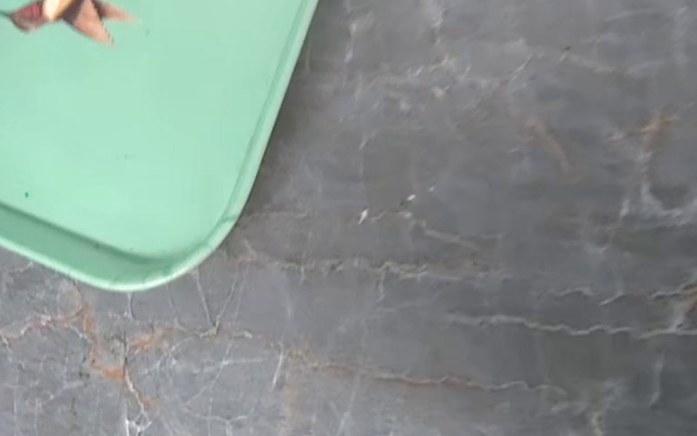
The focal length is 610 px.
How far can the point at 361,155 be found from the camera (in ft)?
0.72

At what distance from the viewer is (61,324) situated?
21.7 centimetres

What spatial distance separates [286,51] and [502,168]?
0.259 feet

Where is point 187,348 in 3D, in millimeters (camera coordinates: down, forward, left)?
(43, 211, 57)

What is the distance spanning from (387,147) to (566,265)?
0.204 ft

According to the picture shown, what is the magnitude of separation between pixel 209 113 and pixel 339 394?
10.3cm

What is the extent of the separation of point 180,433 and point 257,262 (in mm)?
61

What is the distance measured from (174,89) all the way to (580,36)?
0.447 ft

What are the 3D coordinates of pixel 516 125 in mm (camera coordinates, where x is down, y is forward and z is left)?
(-28, 215, -50)

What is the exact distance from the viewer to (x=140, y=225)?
21.8cm

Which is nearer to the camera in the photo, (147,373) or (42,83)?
(147,373)

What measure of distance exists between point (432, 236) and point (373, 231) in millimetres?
18

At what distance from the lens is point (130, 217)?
0.718ft

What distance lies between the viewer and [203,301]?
213mm

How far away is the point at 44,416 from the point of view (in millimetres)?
210

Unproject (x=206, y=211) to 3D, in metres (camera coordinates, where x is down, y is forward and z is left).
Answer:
(-0.002, 0.216, 0.051)

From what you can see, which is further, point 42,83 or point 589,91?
point 42,83

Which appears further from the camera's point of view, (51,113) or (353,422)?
(51,113)

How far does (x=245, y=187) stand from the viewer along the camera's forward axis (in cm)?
20.0

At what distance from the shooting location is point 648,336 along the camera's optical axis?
19.9cm

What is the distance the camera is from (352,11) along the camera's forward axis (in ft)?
0.75
